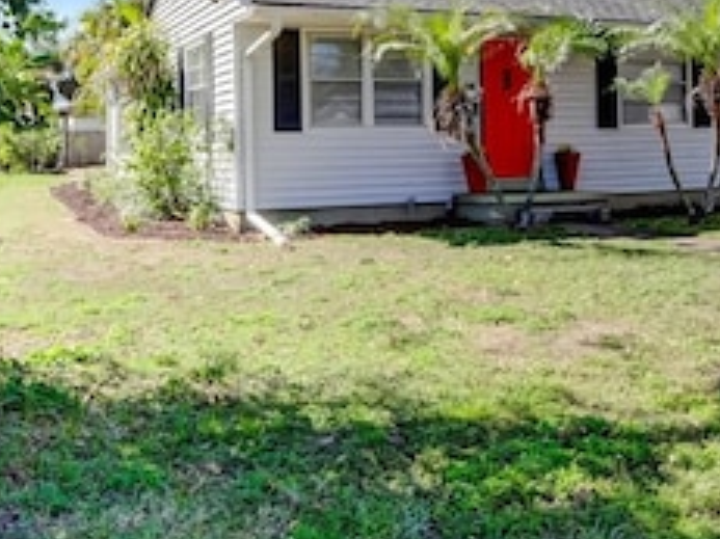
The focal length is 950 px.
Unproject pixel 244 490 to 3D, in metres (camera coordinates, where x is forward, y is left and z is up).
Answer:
(3.68, 0.41, -0.78)

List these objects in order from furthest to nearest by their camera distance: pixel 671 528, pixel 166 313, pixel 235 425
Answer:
pixel 166 313
pixel 235 425
pixel 671 528

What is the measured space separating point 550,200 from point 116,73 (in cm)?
660

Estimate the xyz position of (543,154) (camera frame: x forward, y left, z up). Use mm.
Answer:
(12399, -2439, 1551)

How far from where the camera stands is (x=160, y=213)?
12301 mm

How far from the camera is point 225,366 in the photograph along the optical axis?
534 cm

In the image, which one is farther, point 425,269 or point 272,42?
point 272,42

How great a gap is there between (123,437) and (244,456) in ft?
1.90

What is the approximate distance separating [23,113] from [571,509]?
2.51 meters

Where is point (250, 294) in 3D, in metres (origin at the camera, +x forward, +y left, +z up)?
(7.36, 0.81, -0.15)

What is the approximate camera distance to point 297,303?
696 cm

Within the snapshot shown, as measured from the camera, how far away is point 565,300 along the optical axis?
22.7ft

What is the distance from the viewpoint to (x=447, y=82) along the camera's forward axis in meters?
10.7

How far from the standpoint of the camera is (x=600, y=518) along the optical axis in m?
3.39

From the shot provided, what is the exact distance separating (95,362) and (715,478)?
327 cm

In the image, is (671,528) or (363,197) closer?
(671,528)

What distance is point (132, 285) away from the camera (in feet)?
25.7

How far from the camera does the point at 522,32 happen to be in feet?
39.1

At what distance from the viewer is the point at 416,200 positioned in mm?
11937

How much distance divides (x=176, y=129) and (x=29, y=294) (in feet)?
16.5

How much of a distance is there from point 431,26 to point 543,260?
3088 millimetres

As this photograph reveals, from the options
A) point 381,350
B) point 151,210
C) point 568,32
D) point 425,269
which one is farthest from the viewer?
point 151,210

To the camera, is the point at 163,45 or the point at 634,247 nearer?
the point at 634,247
